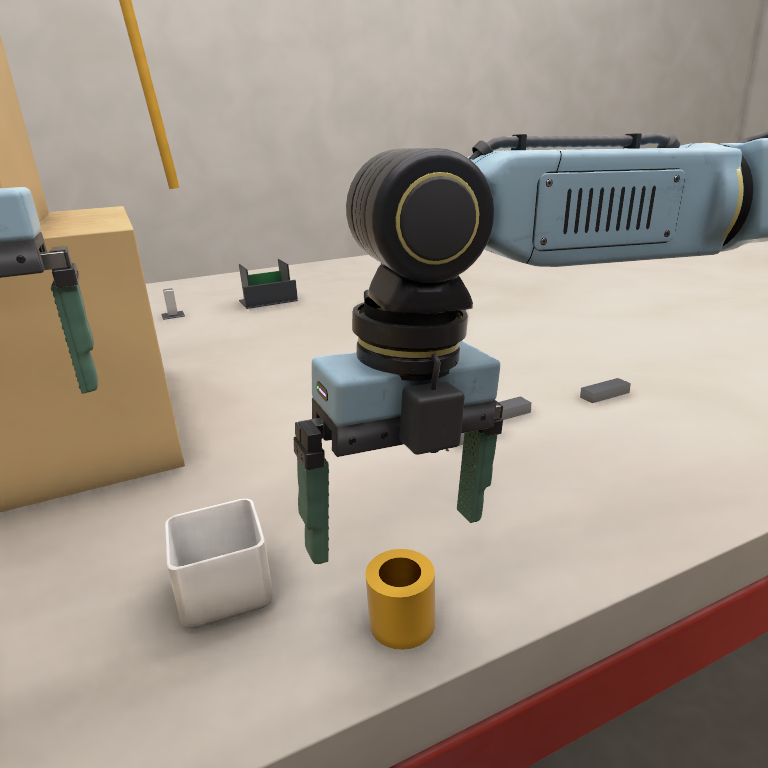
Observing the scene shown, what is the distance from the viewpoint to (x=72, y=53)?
10.022 ft

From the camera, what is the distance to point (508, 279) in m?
1.51

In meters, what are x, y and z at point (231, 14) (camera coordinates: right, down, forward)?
(-0.899, -2.178, 3.304)

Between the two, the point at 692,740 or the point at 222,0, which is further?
the point at 222,0

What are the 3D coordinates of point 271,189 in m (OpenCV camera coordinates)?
(-0.748, -1.294, 3.727)

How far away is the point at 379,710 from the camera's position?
0.37 meters

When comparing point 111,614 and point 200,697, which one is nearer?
point 200,697

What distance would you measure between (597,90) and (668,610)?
5019 millimetres

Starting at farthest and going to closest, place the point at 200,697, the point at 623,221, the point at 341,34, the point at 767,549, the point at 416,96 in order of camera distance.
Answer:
the point at 416,96, the point at 341,34, the point at 767,549, the point at 200,697, the point at 623,221

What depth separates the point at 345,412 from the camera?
1.039 ft

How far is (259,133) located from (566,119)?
249.7 cm

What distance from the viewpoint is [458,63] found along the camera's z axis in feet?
13.05

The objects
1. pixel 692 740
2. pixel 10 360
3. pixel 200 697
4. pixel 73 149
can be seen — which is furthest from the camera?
pixel 73 149

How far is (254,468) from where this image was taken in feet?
2.19

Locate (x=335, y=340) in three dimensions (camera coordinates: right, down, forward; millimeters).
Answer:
(-95, -85, 1100)

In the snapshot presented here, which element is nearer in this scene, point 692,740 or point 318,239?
point 692,740

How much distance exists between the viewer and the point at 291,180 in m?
3.76

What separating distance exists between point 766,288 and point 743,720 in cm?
96.5

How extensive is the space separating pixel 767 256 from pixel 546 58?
3373mm

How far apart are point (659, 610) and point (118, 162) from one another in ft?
12.07

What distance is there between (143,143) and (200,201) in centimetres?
44.3

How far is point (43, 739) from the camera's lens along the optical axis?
36.4 cm

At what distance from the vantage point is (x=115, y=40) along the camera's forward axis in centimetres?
311.5
